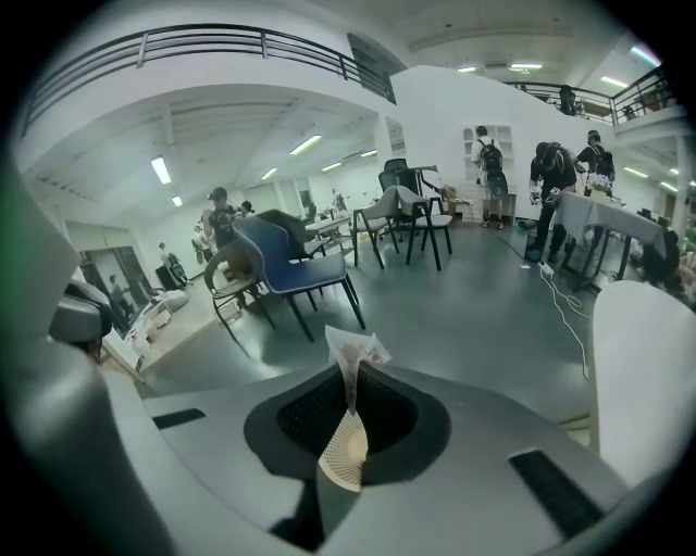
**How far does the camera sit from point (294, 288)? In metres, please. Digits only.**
0.817

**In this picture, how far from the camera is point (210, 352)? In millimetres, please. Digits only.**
1103

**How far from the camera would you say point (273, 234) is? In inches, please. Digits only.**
39.1

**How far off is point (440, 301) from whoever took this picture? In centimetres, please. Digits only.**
113.0

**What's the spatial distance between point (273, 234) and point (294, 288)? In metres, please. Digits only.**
0.442

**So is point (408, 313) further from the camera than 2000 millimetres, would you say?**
No

